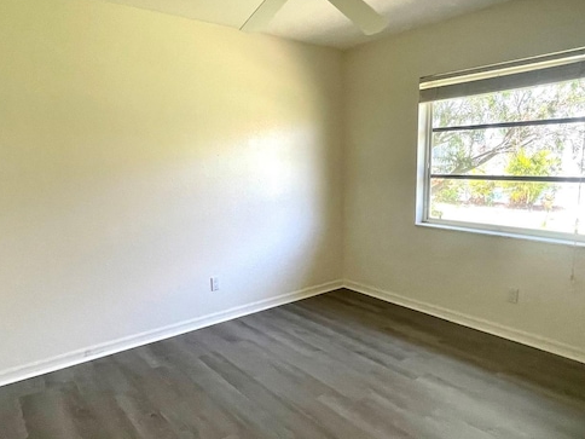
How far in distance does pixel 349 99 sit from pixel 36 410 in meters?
3.59

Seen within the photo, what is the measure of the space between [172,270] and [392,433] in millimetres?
1975

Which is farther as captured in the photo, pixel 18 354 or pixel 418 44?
pixel 418 44

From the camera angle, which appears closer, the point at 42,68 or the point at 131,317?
the point at 42,68

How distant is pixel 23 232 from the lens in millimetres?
2609

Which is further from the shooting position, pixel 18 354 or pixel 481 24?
pixel 481 24

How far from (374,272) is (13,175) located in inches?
124

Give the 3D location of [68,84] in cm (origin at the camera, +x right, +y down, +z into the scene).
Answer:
(-146, -88, 268)

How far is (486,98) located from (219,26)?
7.08 ft

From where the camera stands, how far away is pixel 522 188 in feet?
10.3

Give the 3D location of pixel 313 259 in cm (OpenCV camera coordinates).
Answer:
(21, 40, 428)

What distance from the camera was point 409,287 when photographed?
392cm

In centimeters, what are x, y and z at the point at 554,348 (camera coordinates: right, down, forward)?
(181, 90, 301)

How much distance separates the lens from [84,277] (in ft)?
9.44

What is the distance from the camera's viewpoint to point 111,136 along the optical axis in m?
2.89

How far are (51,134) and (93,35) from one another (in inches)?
28.4

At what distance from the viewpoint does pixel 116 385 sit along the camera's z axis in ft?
8.57

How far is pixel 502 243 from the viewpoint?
3.23 meters

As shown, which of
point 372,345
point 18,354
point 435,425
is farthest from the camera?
point 372,345

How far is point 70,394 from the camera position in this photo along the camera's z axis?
2.50 metres

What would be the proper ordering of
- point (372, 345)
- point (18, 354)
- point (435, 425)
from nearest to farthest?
point (435, 425)
point (18, 354)
point (372, 345)

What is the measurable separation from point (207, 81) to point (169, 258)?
1426 mm

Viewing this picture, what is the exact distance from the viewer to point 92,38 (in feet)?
9.01
